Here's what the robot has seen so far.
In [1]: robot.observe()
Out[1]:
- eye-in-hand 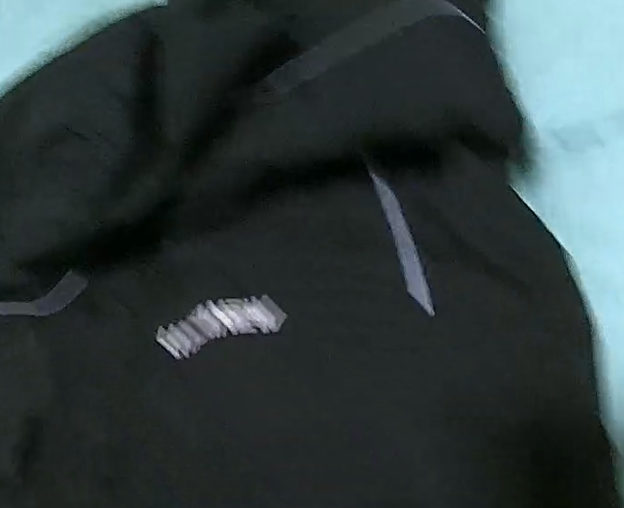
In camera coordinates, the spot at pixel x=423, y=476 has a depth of 0.202 m.
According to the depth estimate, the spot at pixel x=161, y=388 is 0.279 m from the camera.
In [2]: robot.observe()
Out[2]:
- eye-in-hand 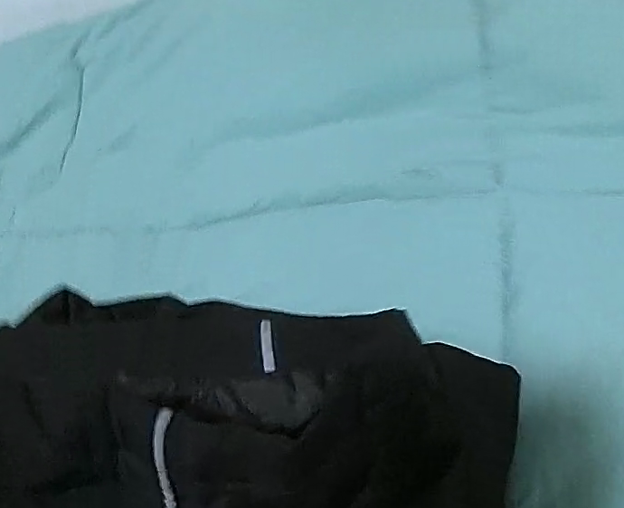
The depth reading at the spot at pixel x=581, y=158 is 0.317 m.
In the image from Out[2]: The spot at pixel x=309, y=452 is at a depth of 0.171 m.
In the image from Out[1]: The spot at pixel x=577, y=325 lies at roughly 0.222 m from the camera.
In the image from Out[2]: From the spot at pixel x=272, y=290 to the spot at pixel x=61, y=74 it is 0.359 m.
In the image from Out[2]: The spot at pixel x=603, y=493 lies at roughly 0.219 m from the camera.
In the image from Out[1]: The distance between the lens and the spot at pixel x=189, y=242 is 0.329 m.
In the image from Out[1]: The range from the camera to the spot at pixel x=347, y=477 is 0.212 m.
